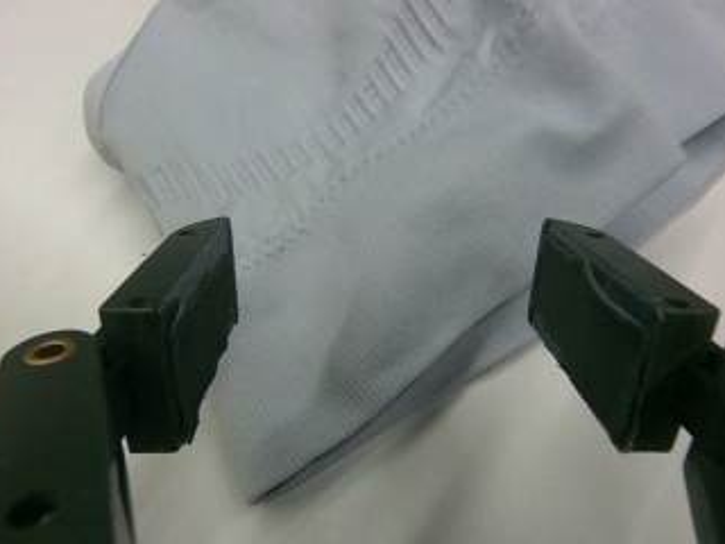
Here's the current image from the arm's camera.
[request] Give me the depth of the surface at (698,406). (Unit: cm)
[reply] approximately 7.1 centimetres
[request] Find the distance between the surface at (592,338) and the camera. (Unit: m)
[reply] approximately 0.084 metres
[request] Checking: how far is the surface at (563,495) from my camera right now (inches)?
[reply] approximately 4.5 inches
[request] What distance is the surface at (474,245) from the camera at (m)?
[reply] approximately 0.131 metres
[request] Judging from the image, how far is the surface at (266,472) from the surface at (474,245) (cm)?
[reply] approximately 7.9 centimetres
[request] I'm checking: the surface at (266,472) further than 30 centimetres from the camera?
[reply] nope
